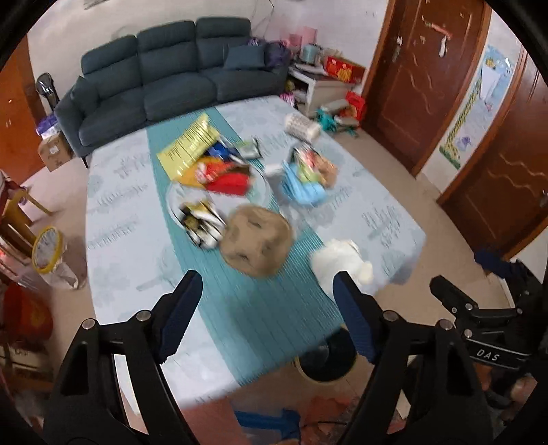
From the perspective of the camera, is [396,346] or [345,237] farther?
[345,237]

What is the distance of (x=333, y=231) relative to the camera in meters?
0.350

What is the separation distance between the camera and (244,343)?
23.6 cm

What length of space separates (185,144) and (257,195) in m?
0.185

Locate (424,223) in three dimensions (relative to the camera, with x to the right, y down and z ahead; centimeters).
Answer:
(114.6, 5.1, 125.0)

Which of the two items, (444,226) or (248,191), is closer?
(248,191)

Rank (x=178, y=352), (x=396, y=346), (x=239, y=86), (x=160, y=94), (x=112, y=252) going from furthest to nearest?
(x=239, y=86) → (x=160, y=94) → (x=112, y=252) → (x=178, y=352) → (x=396, y=346)

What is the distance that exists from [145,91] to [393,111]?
7.268 ft

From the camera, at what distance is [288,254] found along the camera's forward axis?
1.046 ft

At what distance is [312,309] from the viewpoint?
27.2 cm

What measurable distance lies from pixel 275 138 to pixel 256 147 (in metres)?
0.074

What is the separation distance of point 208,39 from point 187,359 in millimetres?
2193

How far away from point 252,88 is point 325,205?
1.490 meters

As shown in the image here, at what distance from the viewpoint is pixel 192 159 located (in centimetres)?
38.2

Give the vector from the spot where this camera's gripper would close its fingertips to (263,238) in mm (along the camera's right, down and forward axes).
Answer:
(-7, -7, 133)

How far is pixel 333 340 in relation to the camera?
0.745 metres

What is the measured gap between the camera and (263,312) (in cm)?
26.3

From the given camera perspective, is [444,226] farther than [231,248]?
Yes

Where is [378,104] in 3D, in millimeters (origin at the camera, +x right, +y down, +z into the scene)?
(1107, -1128, 1717)

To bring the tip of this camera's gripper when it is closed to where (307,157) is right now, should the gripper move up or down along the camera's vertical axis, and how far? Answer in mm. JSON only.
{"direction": "up", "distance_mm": 138}

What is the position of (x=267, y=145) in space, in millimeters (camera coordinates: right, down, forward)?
(-4, -161, 466)

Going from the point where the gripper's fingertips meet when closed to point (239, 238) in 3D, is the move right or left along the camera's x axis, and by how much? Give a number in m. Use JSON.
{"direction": "left", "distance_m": 0.038}

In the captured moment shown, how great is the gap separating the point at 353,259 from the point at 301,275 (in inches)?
3.20

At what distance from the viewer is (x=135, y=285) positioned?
256 mm

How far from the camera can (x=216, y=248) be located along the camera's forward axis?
1.013 feet

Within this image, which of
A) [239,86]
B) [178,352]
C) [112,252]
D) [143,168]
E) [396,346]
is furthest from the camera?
[239,86]

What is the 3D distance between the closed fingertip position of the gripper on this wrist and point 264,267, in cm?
14.7
